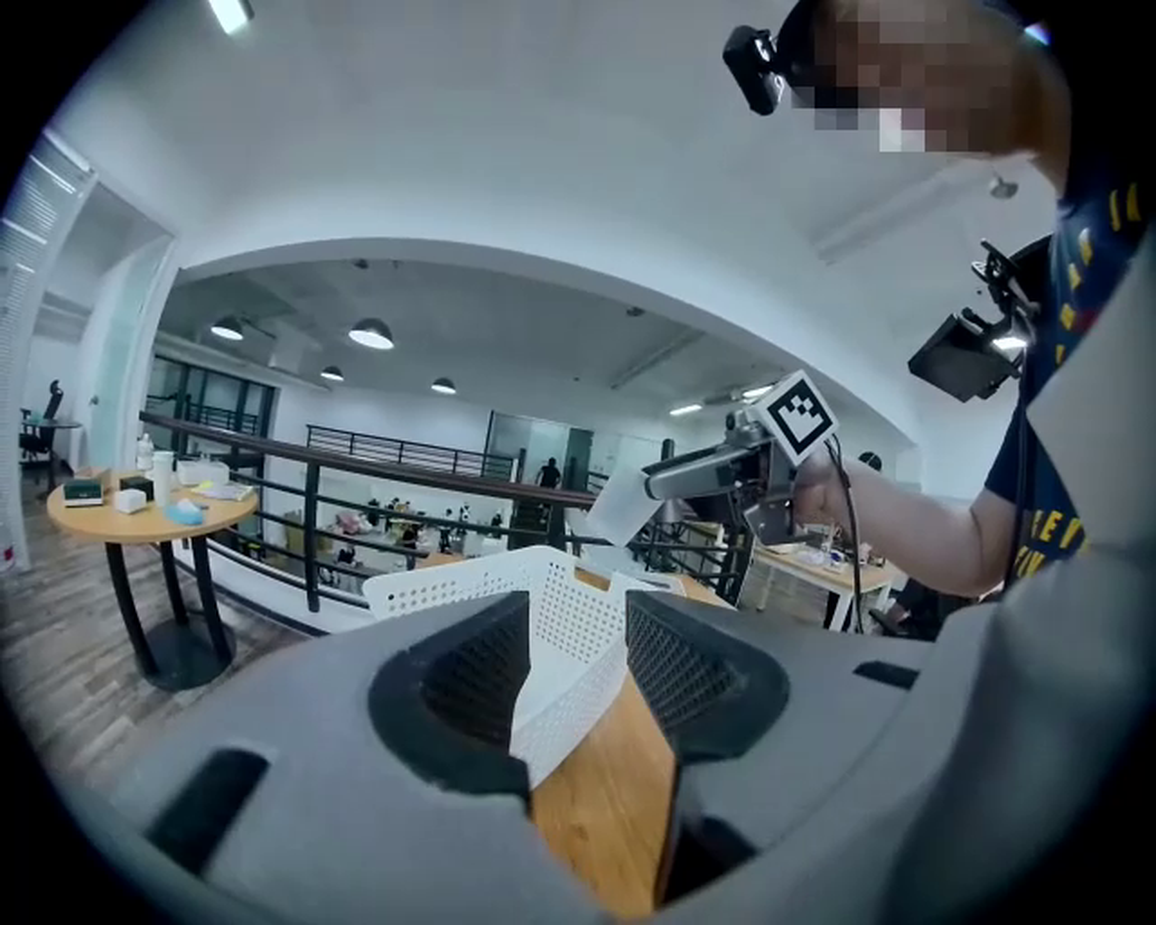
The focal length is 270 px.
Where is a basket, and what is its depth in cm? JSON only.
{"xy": [569, 633], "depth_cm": 46.0}
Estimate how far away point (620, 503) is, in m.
0.268
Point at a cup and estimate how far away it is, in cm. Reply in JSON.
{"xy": [618, 506], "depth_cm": 26.9}
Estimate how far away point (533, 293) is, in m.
3.272
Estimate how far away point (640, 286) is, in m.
1.290
